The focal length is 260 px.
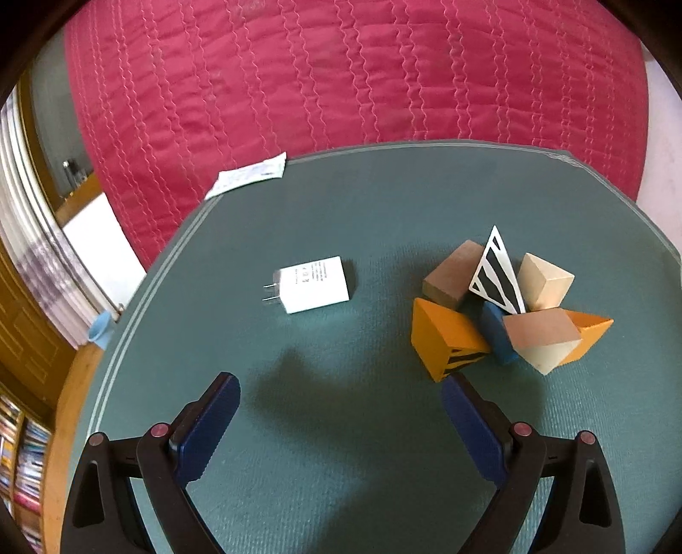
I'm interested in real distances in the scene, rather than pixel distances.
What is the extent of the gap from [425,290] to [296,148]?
0.445 m

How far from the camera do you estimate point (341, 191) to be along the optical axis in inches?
11.86

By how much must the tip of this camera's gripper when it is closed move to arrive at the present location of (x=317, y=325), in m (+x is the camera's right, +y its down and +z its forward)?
(-0.016, -0.018, 0.040)

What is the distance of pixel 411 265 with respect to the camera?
0.634 feet

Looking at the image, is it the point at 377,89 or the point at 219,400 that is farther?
the point at 377,89

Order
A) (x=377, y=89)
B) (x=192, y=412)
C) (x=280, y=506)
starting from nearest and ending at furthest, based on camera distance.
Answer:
(x=192, y=412) < (x=280, y=506) < (x=377, y=89)

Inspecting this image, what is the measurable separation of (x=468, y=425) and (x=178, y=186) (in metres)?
0.685

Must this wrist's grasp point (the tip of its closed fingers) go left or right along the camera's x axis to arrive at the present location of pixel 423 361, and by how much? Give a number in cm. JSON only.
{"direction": "right", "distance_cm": 4.2}

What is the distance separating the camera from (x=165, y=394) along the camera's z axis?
15.0cm

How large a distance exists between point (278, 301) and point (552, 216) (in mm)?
294

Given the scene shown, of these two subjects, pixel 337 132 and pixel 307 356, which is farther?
pixel 337 132

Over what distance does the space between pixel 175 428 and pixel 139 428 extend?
126 mm

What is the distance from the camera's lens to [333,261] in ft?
0.578

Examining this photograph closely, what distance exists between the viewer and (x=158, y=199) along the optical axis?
1.697ft

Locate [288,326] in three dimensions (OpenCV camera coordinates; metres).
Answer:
(-0.037, 0.018, 0.174)

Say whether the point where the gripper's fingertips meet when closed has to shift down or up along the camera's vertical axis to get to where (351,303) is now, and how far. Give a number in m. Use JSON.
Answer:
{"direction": "up", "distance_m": 0.032}

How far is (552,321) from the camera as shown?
0.103 meters

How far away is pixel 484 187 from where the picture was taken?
265mm

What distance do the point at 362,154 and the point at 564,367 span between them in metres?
0.414

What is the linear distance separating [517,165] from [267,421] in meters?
0.456

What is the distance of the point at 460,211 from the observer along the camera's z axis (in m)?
0.235

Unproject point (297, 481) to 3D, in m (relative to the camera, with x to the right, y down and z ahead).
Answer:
(-0.022, 0.089, 0.106)

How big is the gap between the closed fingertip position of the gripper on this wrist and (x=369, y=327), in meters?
0.040

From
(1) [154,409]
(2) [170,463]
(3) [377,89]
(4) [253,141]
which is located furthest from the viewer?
(4) [253,141]

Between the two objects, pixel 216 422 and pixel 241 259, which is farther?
pixel 241 259

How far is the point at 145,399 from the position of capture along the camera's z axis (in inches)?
5.82

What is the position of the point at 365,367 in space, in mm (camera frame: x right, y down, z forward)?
(12, 38, 145)
